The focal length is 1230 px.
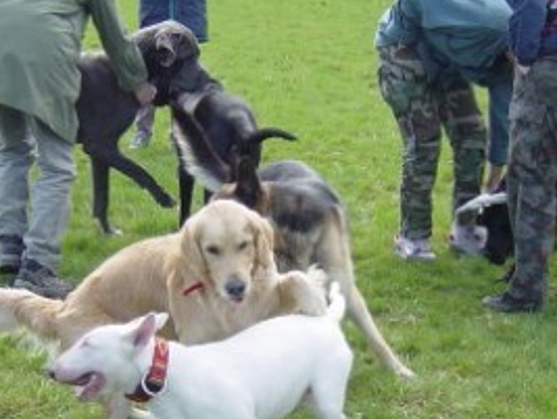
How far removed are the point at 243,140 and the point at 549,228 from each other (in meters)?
1.88

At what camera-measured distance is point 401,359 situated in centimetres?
657

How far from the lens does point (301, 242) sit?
643 cm

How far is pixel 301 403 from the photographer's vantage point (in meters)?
5.42

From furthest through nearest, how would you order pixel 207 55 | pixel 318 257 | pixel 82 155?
pixel 207 55 → pixel 82 155 → pixel 318 257

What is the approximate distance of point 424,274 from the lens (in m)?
7.99

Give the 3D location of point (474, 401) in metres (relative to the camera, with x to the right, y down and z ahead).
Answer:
(0.96, 0.94, 5.99)

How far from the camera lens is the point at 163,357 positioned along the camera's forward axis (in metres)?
4.51

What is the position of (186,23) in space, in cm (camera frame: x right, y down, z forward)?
(-81, -163, 1088)

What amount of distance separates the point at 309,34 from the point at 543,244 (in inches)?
433

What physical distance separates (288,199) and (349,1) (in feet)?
51.4

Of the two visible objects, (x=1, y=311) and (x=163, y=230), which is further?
(x=163, y=230)

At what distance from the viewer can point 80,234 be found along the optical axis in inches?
334

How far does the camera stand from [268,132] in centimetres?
746

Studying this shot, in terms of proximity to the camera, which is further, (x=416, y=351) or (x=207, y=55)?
(x=207, y=55)

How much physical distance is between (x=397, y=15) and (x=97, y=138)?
86.9 inches

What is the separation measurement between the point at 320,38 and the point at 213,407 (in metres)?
13.3

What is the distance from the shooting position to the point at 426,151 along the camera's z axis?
816 cm

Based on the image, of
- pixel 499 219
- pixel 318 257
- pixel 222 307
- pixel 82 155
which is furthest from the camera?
pixel 82 155

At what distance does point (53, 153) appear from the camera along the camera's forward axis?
7271 millimetres

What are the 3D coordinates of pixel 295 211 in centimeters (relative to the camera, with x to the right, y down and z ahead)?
(9, 1, 646)

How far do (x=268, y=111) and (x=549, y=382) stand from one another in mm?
6786

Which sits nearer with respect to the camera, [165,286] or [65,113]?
[165,286]
